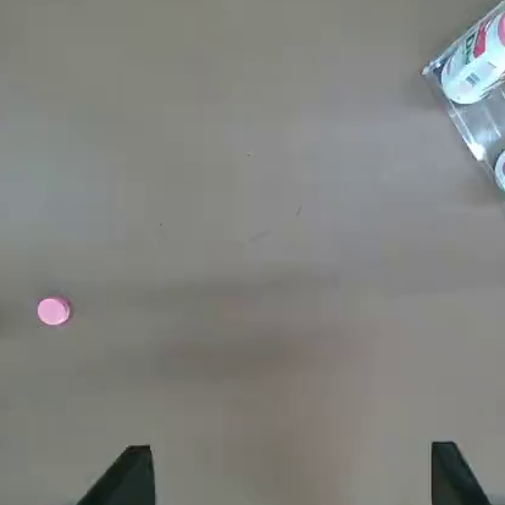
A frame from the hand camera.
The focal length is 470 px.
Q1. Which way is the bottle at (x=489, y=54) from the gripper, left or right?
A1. Hmm, right.

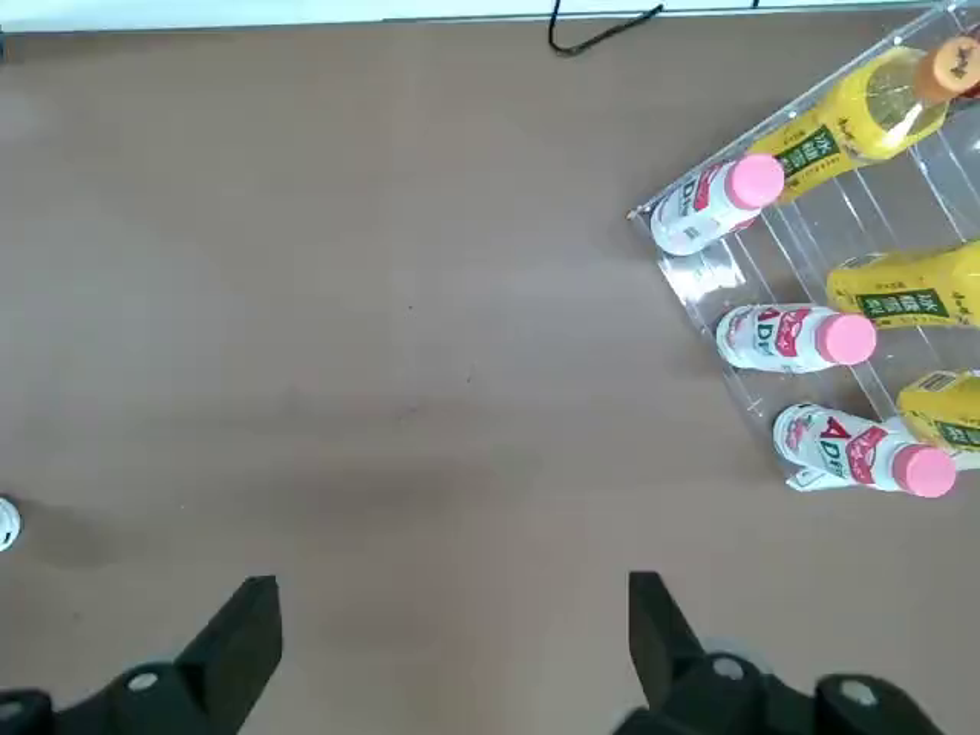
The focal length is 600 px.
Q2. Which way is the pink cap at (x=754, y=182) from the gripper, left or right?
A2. Hmm, right.

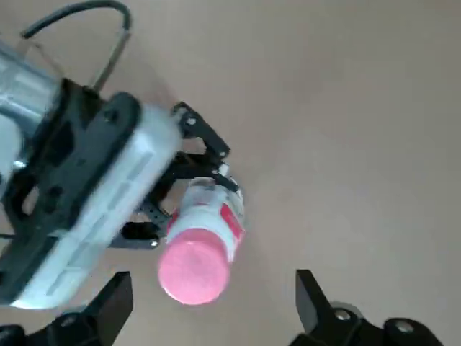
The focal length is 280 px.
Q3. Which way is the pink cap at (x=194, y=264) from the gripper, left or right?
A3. Hmm, left.

